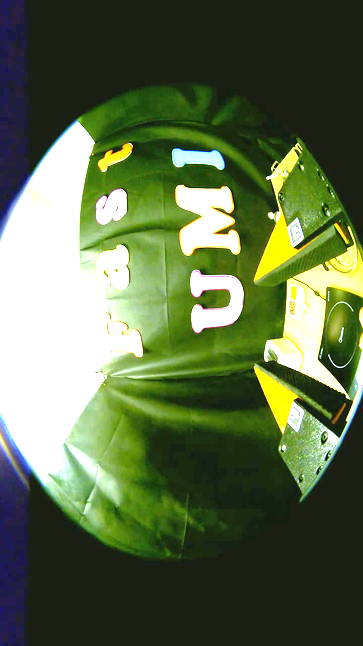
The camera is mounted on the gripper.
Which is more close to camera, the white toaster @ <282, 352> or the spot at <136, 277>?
the white toaster @ <282, 352>
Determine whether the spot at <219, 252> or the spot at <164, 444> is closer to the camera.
the spot at <164, 444>
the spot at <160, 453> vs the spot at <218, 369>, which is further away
the spot at <218, 369>
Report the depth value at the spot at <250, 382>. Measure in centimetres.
roughly 79.6 centimeters
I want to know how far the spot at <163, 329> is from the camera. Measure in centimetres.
roughly 86.9 centimeters
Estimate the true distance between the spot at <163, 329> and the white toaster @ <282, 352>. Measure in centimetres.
roughly 68.9 centimeters
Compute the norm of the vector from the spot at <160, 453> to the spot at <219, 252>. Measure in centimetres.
roughly 94.1 centimeters
